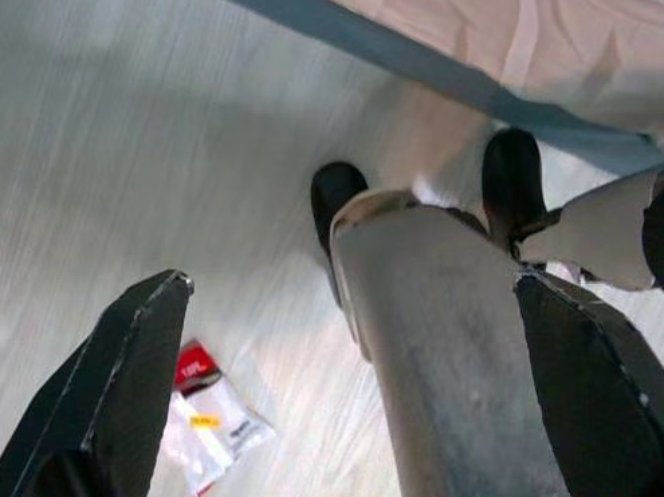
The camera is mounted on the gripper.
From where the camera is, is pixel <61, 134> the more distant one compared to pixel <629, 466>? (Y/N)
Y
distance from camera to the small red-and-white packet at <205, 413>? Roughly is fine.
Roughly 66 cm from the viewpoint.
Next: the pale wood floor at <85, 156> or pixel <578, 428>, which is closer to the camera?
That's pixel <578, 428>.
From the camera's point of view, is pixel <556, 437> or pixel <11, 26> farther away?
The more distant is pixel <11, 26>.
